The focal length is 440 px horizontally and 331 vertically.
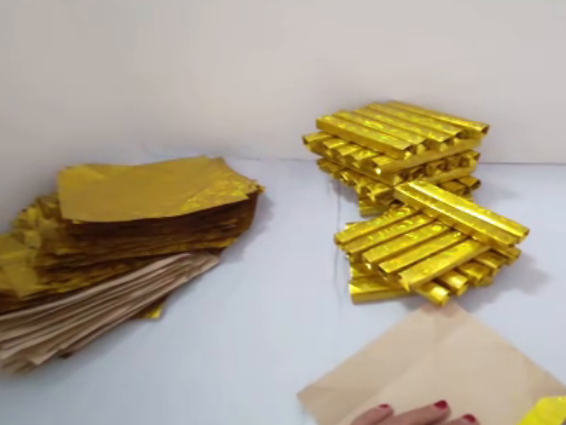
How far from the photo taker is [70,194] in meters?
0.512

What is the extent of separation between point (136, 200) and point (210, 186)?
0.080 metres

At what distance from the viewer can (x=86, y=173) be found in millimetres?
558

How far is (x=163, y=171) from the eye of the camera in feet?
1.909

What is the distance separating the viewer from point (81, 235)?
19.48 inches

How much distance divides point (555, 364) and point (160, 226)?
397mm

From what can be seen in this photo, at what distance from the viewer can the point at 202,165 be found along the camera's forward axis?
24.05 inches

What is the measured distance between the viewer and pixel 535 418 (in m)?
0.309

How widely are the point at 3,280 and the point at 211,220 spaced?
17.3cm

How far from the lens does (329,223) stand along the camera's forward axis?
0.517 meters

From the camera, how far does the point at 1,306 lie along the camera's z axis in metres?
0.428

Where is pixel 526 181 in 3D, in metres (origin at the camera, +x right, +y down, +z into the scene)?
(0.303, -0.048, 0.509)

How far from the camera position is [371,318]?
0.415 meters

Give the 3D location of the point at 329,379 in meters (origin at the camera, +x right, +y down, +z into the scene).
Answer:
(0.039, 0.160, 0.363)

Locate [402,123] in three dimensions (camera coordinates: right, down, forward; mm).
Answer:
(128, -129, 462)
